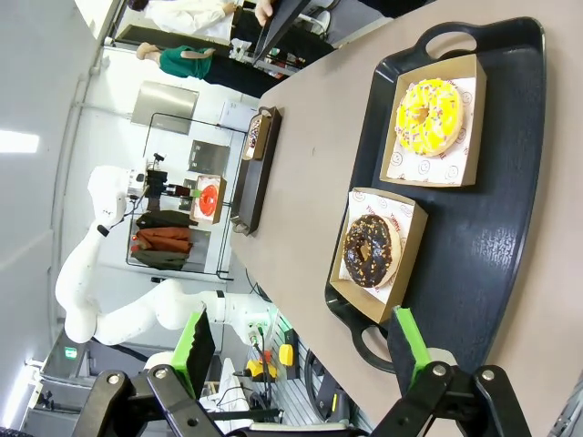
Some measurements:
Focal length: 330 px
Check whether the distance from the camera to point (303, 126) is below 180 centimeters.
Yes

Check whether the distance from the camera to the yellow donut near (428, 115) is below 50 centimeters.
Yes

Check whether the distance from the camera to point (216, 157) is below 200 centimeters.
No

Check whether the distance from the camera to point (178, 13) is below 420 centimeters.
Yes

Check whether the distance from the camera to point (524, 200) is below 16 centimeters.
No

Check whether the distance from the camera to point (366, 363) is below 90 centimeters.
Yes

